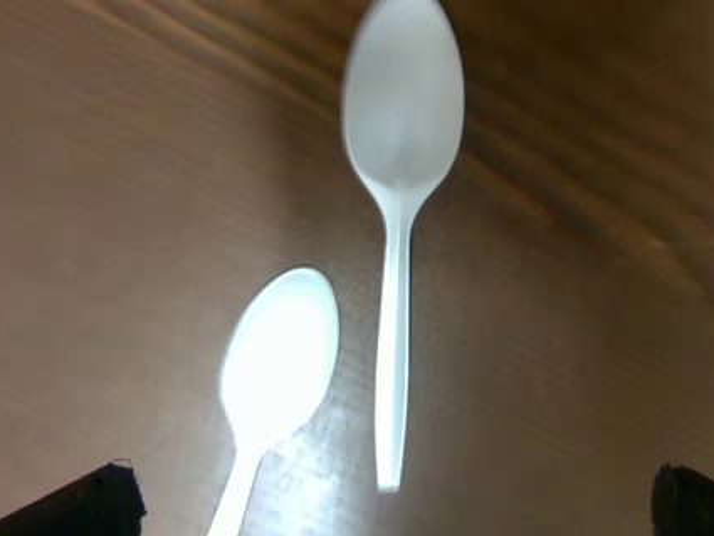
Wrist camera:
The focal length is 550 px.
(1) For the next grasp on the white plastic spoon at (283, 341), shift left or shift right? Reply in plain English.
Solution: The lateral correction needed for the white plastic spoon at (283, 341) is to the left.
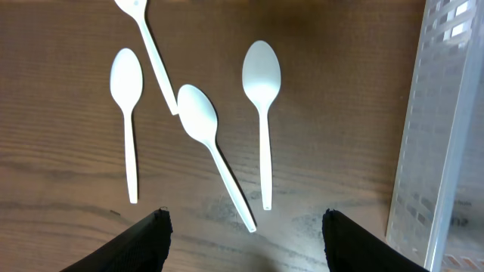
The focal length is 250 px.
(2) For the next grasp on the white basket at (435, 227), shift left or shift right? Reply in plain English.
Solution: The lateral correction needed for the white basket is to the right.
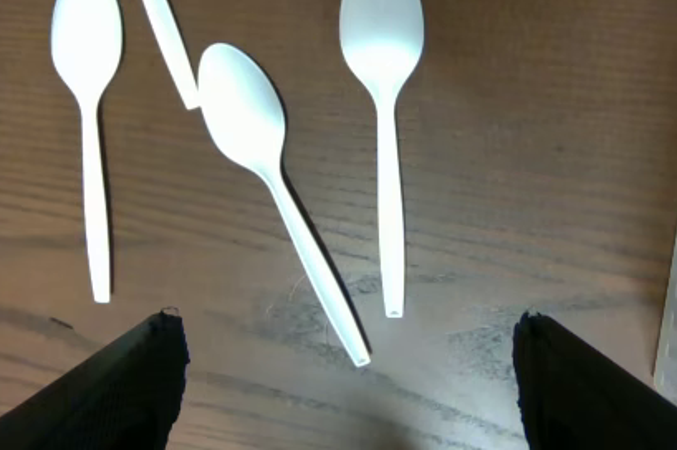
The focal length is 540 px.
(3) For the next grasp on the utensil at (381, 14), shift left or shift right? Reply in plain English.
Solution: The lateral correction needed for the utensil at (381, 14) is to the right.
